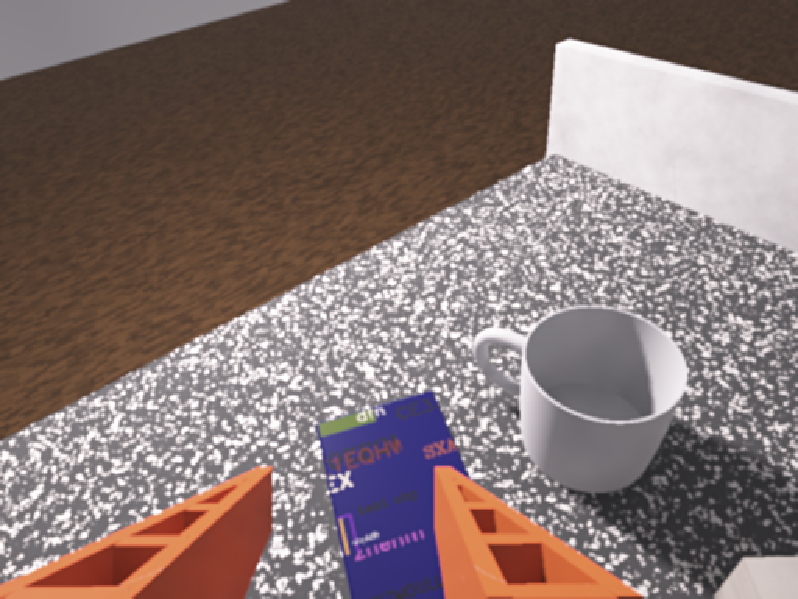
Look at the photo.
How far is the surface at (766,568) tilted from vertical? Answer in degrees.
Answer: roughly 90 deg
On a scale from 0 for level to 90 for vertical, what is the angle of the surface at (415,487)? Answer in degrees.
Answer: roughly 0 deg
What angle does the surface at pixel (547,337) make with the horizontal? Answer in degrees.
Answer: roughly 90 deg
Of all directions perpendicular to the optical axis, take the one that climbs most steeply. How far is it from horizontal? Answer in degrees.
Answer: roughly 48 deg
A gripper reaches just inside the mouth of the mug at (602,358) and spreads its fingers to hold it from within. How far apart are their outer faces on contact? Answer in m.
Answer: roughly 0.086 metres
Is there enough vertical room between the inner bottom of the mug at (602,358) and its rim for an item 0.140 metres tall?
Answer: no
